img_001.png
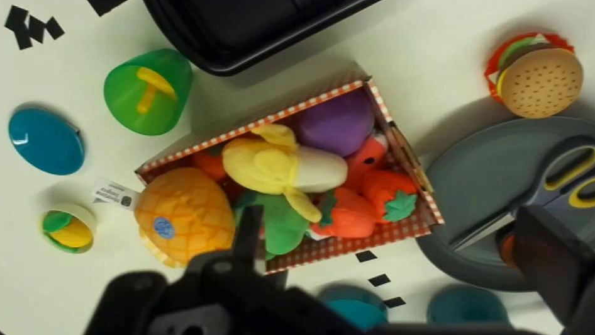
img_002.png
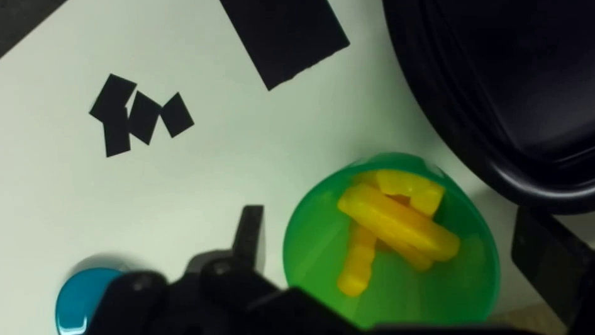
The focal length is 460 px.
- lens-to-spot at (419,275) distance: 8 inches
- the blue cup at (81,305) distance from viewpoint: 12 inches
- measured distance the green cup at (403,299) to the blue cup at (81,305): 9 inches
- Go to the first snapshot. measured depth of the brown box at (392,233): 19 inches
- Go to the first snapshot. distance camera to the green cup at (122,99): 18 inches
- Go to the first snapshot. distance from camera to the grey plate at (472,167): 21 inches
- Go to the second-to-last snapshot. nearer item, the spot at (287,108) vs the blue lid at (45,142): The spot at (287,108)
